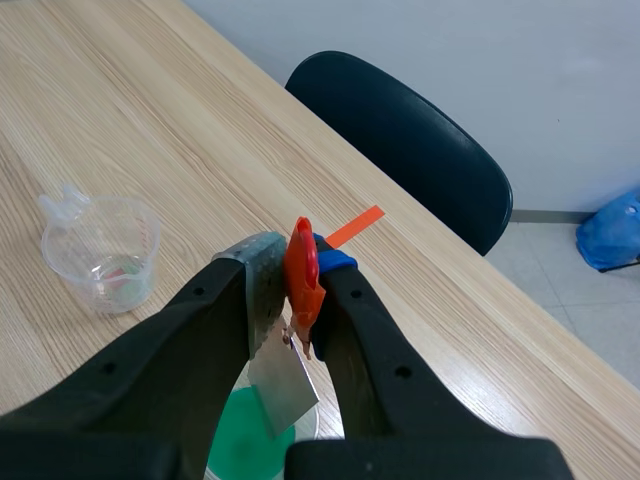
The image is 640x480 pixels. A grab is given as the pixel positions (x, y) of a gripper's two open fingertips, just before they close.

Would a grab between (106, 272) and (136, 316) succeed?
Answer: Yes

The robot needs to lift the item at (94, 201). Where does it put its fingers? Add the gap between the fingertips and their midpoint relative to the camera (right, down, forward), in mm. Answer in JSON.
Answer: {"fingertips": [[136, 259], [178, 252]], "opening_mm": 39, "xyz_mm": [-162, 18, 377]}

